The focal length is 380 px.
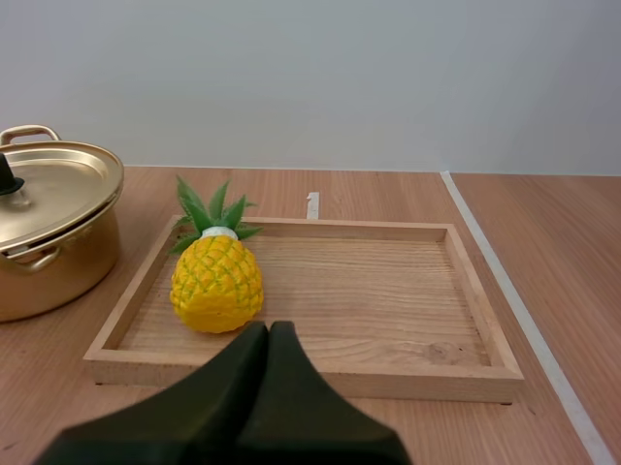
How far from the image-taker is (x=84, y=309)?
0.289m

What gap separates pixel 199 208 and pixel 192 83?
208 mm

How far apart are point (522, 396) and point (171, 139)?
17.52 inches

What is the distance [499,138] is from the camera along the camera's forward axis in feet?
1.481

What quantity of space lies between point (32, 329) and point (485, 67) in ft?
1.591

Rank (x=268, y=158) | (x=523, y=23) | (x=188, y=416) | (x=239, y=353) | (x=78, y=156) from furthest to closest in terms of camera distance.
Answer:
1. (x=268, y=158)
2. (x=523, y=23)
3. (x=78, y=156)
4. (x=239, y=353)
5. (x=188, y=416)

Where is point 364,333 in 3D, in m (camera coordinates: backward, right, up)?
(-0.262, 0.035, -0.068)

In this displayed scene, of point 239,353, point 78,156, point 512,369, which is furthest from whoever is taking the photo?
point 78,156

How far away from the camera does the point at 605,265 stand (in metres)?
0.334

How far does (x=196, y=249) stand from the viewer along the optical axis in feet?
0.816

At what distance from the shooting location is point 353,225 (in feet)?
1.129

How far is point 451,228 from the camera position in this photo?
33.9 cm

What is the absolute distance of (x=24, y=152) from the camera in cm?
33.8

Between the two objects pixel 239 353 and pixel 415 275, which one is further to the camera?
pixel 415 275

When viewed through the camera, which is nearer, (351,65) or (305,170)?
(351,65)

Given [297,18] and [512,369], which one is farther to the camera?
[297,18]

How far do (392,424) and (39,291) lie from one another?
0.255 meters

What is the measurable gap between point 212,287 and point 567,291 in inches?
11.12

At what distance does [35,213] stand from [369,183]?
330 mm

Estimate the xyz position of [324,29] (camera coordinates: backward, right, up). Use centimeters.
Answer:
(-39.0, 1.1, 21.4)

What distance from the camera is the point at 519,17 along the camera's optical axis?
37.8 cm

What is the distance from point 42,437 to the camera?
21.2cm

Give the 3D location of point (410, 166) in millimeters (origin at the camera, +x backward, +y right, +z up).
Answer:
(-477, 123, 88)
